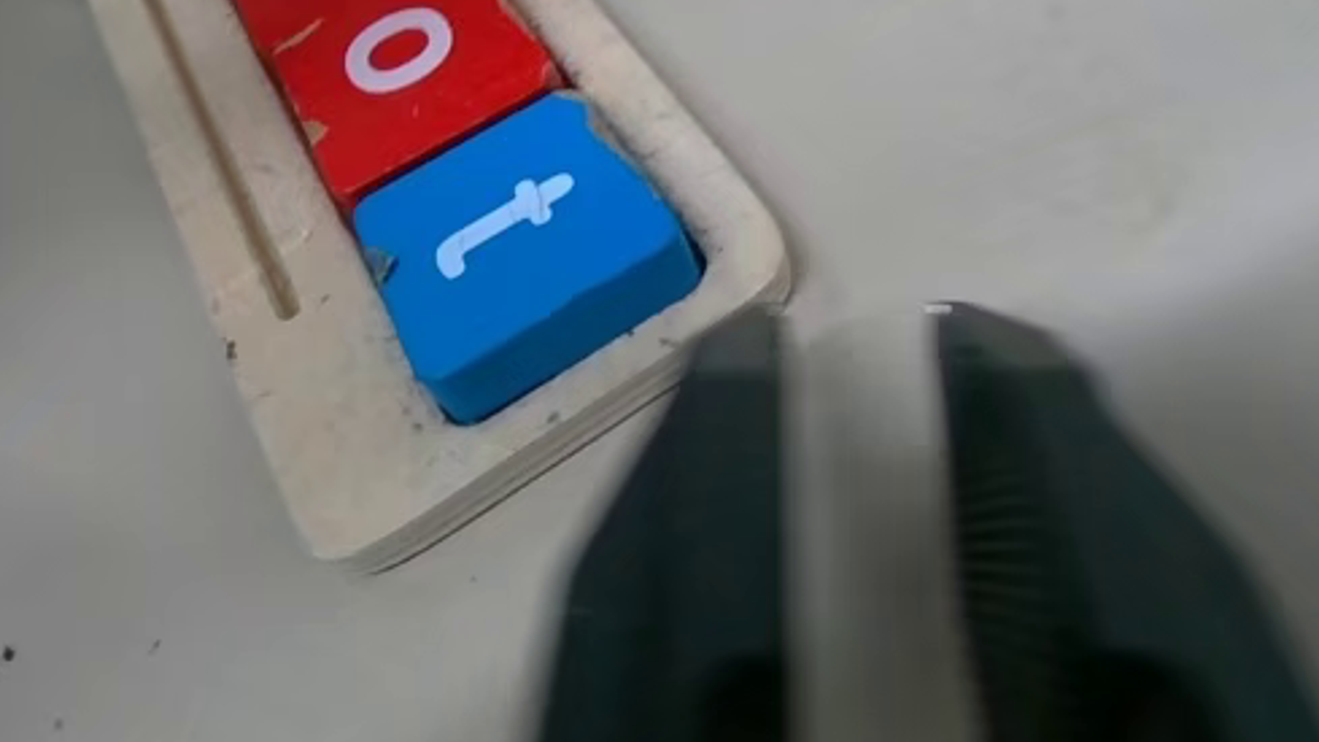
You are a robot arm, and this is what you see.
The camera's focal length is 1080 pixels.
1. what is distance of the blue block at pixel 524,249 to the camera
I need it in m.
0.113 m
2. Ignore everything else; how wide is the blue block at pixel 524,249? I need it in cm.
3.0 cm
